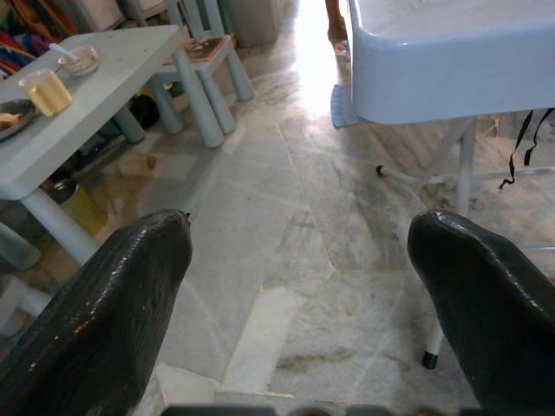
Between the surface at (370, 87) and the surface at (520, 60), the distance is 2.5 inches.
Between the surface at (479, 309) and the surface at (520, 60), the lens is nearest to the surface at (479, 309).
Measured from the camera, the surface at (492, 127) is 46.3 inches away.
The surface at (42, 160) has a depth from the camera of 29.2 inches.
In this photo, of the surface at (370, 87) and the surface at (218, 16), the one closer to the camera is the surface at (370, 87).
